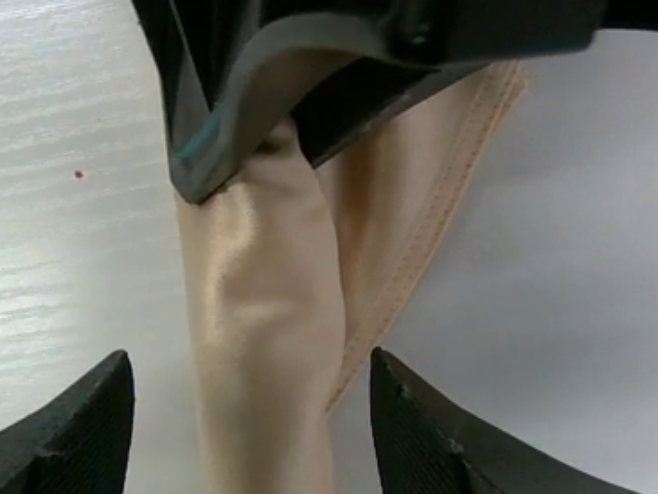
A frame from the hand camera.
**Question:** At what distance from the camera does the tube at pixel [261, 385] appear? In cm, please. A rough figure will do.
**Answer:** 16 centimeters

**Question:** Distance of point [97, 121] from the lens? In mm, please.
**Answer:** 175 millimeters

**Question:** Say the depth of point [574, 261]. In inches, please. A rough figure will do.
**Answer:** 8 inches

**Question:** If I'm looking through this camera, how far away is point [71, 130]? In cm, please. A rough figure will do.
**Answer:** 17 centimeters

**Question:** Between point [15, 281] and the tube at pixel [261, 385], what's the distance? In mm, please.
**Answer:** 71 millimeters

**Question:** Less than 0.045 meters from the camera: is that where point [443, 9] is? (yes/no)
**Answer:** No

